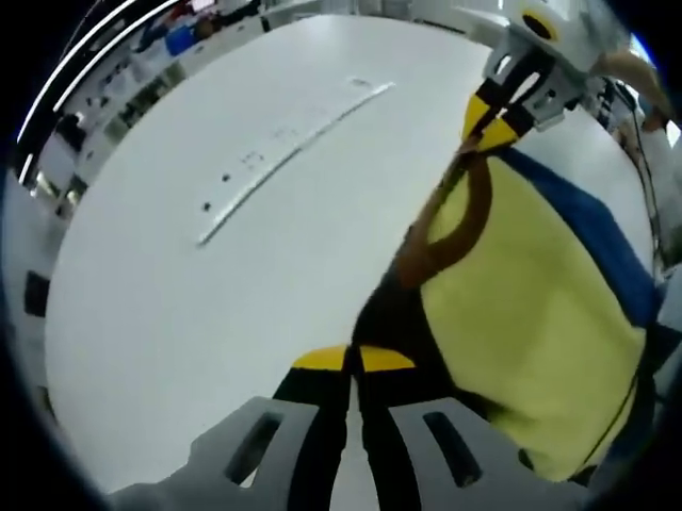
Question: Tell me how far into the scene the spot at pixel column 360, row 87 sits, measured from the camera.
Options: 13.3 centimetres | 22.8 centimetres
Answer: 22.8 centimetres

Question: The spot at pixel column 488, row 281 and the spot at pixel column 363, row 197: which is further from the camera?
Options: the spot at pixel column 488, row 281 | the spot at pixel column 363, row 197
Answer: the spot at pixel column 363, row 197

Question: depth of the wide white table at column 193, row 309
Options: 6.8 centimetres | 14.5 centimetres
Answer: 14.5 centimetres

